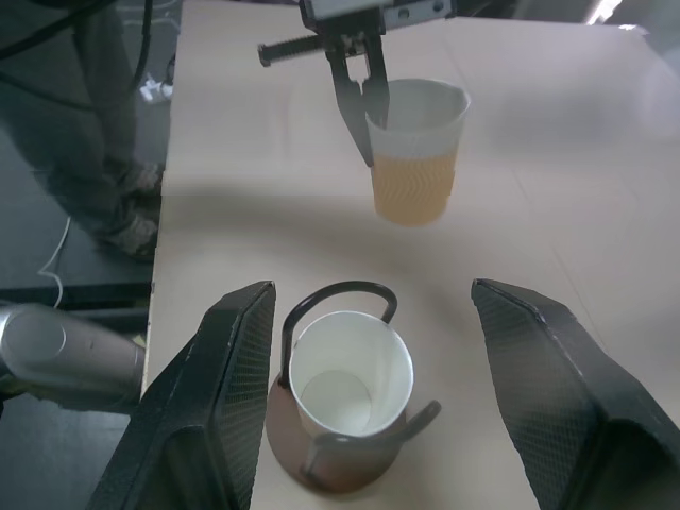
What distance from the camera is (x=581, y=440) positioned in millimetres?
62

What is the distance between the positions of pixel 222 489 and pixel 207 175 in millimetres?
383

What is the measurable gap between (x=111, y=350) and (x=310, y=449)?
0.899 feet

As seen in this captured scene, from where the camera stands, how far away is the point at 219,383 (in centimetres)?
6.5

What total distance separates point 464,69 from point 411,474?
512 millimetres

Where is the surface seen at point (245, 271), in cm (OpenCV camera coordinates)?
(-7.7, 1.5, 36.6)

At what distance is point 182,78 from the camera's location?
0.49m

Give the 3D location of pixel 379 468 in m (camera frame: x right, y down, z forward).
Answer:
(0.032, 0.149, 0.292)

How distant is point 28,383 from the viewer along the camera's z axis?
370 millimetres

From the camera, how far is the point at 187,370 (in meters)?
0.07

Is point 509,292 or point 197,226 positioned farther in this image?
point 197,226

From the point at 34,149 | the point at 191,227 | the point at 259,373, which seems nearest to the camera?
the point at 259,373

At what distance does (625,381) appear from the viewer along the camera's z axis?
0.06m

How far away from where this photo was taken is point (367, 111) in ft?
0.86

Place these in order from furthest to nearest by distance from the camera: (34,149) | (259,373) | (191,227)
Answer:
(34,149) → (191,227) → (259,373)

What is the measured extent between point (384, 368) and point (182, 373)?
224 mm

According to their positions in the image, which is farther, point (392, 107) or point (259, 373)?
point (392, 107)

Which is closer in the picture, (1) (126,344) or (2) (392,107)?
(2) (392,107)

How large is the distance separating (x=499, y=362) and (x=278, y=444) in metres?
0.24

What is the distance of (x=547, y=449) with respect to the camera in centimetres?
7.0

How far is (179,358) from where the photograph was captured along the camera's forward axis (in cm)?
7.0

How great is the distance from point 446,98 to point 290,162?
8.04 inches

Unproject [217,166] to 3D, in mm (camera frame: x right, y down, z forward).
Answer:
(-118, -89, 423)
